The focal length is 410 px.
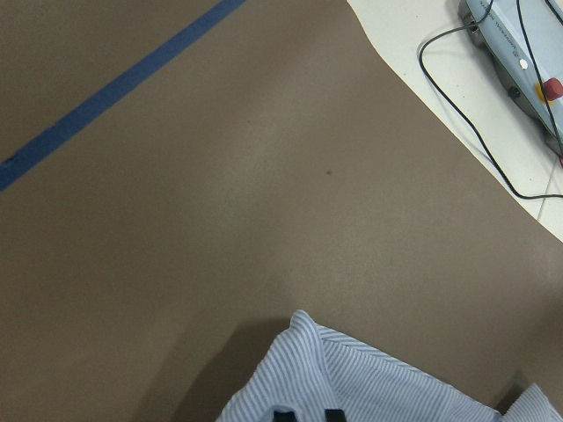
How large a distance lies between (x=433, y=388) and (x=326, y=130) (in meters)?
0.177

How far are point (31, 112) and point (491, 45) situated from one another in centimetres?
57.3

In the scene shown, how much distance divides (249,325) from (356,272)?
0.256 ft

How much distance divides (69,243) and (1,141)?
56 millimetres

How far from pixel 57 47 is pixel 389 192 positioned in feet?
0.710

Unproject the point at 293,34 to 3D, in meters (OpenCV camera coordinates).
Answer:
(0.008, -0.124, 0.285)

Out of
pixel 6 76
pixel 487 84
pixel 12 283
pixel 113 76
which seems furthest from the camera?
pixel 487 84

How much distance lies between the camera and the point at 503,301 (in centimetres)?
30.5

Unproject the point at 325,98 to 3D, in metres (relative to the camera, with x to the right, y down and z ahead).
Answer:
(0.030, -0.079, 0.282)

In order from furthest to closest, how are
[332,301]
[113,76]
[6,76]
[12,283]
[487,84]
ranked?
[487,84], [332,301], [113,76], [6,76], [12,283]

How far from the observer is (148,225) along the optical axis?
0.205 meters

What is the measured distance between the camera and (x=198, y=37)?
249 mm

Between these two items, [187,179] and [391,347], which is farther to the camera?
[391,347]

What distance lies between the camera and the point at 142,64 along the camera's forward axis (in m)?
0.228

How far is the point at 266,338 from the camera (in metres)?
0.217

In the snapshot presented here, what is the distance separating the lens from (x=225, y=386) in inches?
7.90

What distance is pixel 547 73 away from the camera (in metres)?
0.585

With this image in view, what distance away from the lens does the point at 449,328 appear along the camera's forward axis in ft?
0.902

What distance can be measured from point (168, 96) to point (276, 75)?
0.249 ft

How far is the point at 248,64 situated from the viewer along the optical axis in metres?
0.260

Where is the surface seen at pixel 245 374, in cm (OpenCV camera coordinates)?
(-1.8, 8.2, 20.7)

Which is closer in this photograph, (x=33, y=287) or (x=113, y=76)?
(x=33, y=287)

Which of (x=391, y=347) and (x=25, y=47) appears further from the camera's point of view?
(x=391, y=347)
